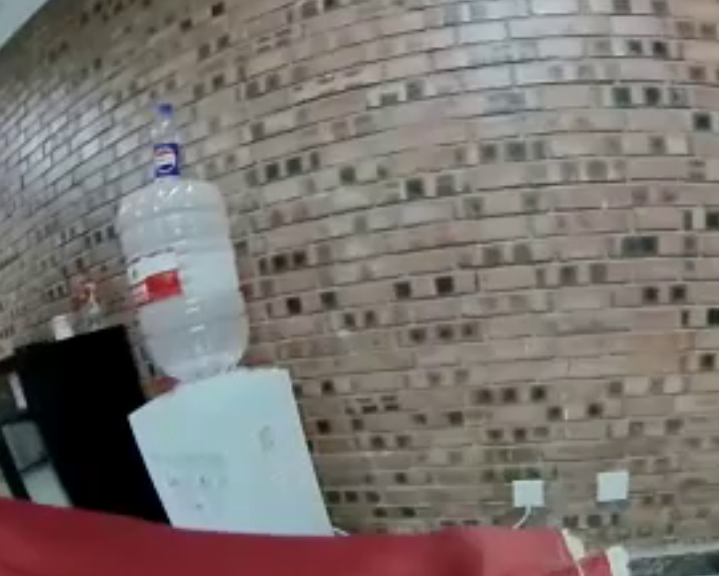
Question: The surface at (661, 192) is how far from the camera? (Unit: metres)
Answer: around 0.808 m

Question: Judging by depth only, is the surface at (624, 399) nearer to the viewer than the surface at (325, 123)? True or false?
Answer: true

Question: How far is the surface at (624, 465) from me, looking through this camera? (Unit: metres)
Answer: around 0.858 m

